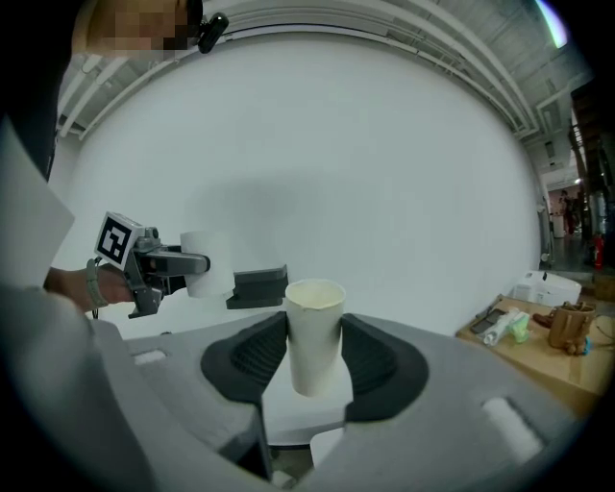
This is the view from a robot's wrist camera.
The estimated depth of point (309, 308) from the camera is 0.095 m.
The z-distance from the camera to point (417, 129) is 0.443 m.
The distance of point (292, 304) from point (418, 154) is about 0.676 m.
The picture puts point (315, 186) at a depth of 0.413 m.
